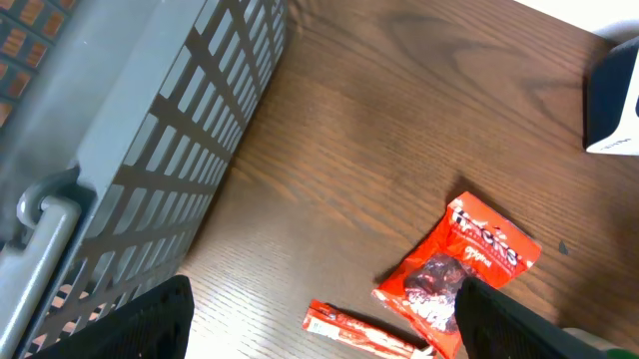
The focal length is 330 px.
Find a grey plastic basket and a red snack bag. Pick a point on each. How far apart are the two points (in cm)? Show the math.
Grey plastic basket: pixel (127, 121), depth: about 11.9 cm
Red snack bag: pixel (475, 245), depth: about 34.6 cm
Gap across the image: about 25.4 cm
Depth gap = 34.6 - 11.9 = 22.7 cm
Straight-line distance = sqrt(gap across the image^2 + depth gap^2) = sqrt(25.4^2 + 22.7^2) = 34.1 cm
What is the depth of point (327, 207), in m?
0.380
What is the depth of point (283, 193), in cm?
38.1
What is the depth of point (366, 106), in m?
0.395
